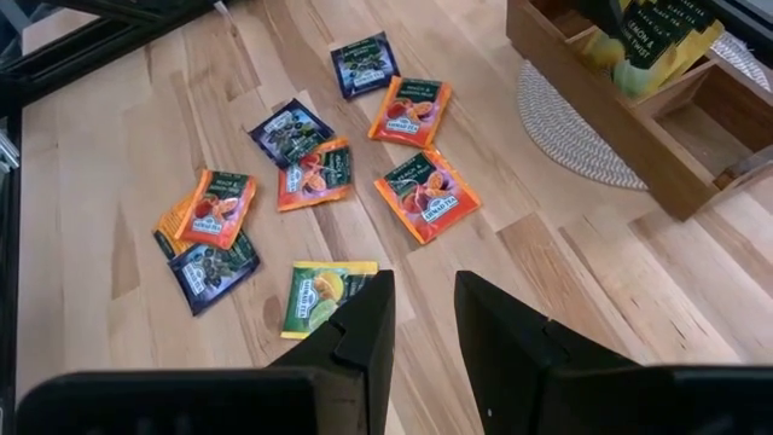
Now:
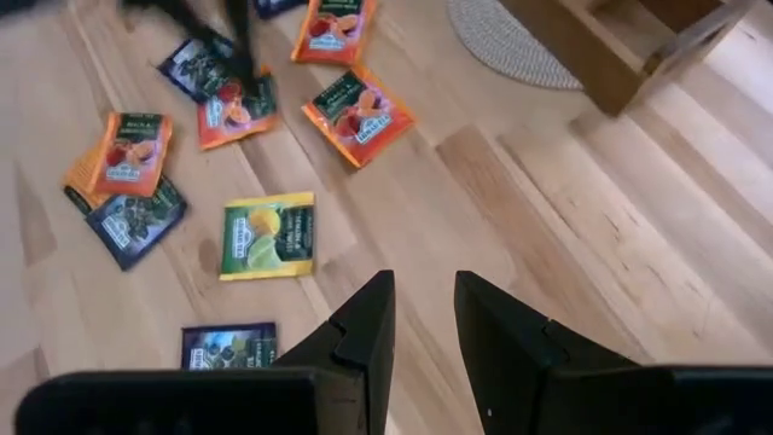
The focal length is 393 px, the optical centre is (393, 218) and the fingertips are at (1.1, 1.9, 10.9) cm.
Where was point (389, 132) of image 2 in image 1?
[454, 213]
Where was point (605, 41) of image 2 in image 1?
[673, 150]
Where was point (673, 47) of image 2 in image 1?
[746, 167]
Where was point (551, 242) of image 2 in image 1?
[611, 341]
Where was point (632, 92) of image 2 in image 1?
[701, 201]
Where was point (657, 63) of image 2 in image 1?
[729, 180]
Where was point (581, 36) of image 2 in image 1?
[648, 143]
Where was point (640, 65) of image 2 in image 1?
[711, 179]
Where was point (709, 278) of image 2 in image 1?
out of view
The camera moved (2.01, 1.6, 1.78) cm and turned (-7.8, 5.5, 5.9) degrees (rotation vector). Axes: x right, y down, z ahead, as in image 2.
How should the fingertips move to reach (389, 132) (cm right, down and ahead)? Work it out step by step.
Same point in image 1: (454, 213)
Lens distortion: small
Corrected for the turn = (454, 213) rotated by (7.8, -5.5, -5.9) degrees = (413, 155)
Disparity in x = 413 − 389 = 24 px
Pixels from centre = 413 − 393 = 20 px
Depth = (focal length × move right − pixels from centre × move ahead) ÷ disparity = (393 × 2.01 − 20 × 1.78) ÷ 24 = (789.93 − 35.6) ÷ 24 = 754.33 ÷ 24 = 31.4 cm
Right of the camera = (x − centre x) × depth ÷ focal length = (389 − 393) × 31.4 ÷ 393 = -0.3 cm
Down from the camera = (y − centre y) × depth ÷ focal length = (132 − 218) × 31.4 ÷ 393 = -6.9 cm
From the fingertips = (right, down, depth) − fingertips = (-0.3, -6.9, 31.4) − (1.1, 1.9, 10.9) = (-1.4, -8.8, 20.5) cm
Between the fingers? no
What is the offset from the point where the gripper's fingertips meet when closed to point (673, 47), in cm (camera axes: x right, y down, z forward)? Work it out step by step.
Same point in image 1: (746, 167)
Lens distortion: small
Corrected for the turn = (746, 167) rotated by (7.8, -5.5, -5.9) degrees = (684, 84)
Disparity in y = 84 − 47 = 37 px
Pixels from centre = 84 − 218 = -134 px
Depth = (focal length × move down − pixels from centre × move ahead) ÷ disparity = (393 × 1.6 − (-134) × 1.78) ÷ 37 = (628.8 − (-238.52)) ÷ 37 = 867.32 ÷ 37 = 23.4 cm
Right of the camera ≈ 16.9 cm
Down from the camera ≈ -10.3 cm
From the fingertips = (right, down, depth) − fingertips = (16.9, -10.3, 23.4) − (1.1, 1.9, 10.9) = (15.8, -12.2, 12.5) cm
Between the fingers? no
